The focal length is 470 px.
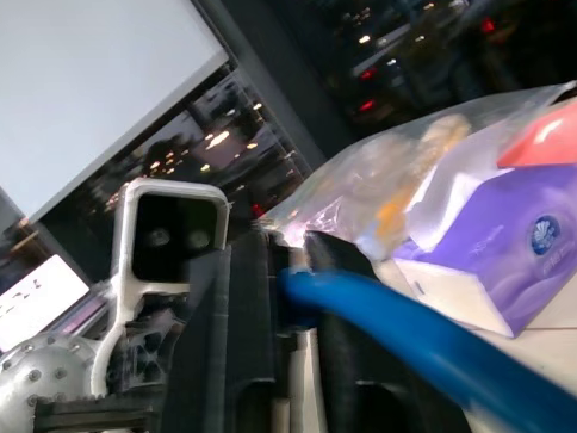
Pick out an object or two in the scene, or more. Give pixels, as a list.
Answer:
- blue Ethernet cable (401, 335)

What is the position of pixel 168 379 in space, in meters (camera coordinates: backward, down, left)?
(-0.062, 0.022, 0.016)

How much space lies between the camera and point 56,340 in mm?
233

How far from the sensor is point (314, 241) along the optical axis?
0.289ft

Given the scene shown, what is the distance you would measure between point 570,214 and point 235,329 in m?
0.353

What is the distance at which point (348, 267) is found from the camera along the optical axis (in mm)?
77

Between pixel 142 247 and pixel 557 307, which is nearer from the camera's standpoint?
pixel 142 247

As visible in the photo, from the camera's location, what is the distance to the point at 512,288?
32.8 centimetres

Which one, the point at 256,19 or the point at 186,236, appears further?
the point at 256,19

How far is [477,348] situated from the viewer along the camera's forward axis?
0.059 m

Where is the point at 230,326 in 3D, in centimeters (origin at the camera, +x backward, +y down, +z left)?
(-6.6, 1.6, 0.8)

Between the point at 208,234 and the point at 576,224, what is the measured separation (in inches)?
11.11

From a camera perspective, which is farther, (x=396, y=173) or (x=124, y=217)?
(x=396, y=173)

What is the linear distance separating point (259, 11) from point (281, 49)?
81mm

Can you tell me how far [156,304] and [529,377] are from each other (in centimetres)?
16.5

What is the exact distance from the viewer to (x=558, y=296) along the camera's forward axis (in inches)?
13.33

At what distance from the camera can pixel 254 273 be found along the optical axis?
7.7 centimetres

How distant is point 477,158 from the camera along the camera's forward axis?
0.383 m
